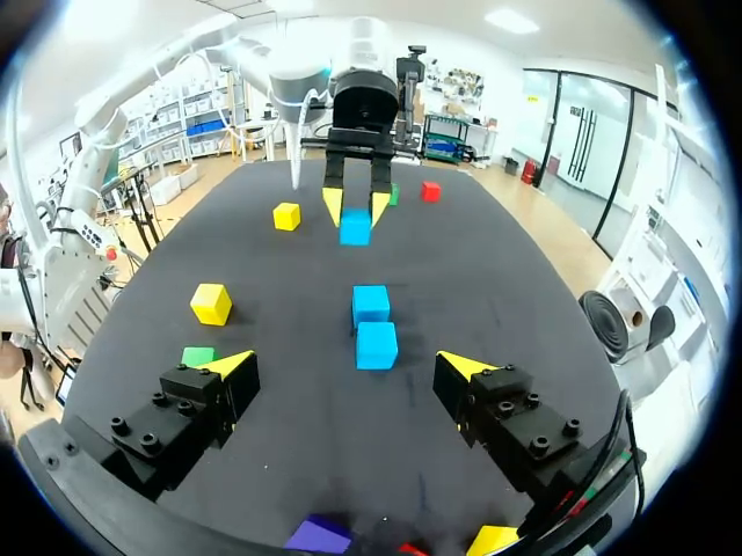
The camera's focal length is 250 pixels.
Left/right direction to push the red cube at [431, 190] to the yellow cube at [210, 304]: left.
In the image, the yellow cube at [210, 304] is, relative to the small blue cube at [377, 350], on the left.
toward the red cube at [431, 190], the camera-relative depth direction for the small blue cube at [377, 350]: farther
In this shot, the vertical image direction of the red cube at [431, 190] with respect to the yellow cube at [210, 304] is up.
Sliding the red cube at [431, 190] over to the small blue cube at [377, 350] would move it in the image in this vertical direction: down.
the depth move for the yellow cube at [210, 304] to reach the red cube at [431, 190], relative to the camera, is farther
